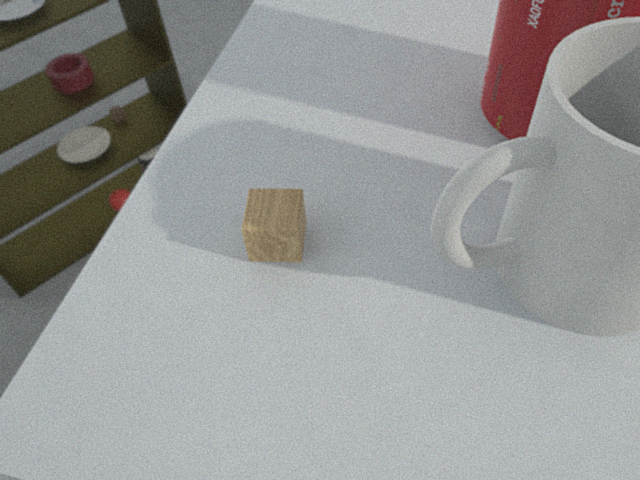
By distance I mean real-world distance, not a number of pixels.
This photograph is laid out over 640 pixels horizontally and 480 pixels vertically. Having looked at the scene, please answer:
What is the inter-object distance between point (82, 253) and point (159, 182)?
166.5 centimetres

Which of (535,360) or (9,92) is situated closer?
(535,360)

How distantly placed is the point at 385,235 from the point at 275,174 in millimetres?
67

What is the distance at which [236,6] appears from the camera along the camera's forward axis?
2696 millimetres

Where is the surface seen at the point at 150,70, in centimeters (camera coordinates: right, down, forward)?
(-47.1, -47.1, 161.2)

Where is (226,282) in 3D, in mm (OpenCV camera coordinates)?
(-41, 19, 254)

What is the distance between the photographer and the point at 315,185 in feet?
0.941

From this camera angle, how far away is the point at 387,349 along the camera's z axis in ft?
0.753

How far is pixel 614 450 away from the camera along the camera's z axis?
7.91 inches

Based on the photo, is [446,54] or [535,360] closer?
[535,360]

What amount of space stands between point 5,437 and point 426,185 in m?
0.207

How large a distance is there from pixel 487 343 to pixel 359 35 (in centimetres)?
22.1

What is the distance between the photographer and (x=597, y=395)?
21.3 cm

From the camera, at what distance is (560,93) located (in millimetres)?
177

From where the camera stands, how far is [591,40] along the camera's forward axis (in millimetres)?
200

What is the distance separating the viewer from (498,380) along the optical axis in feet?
0.718

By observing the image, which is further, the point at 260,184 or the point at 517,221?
the point at 260,184
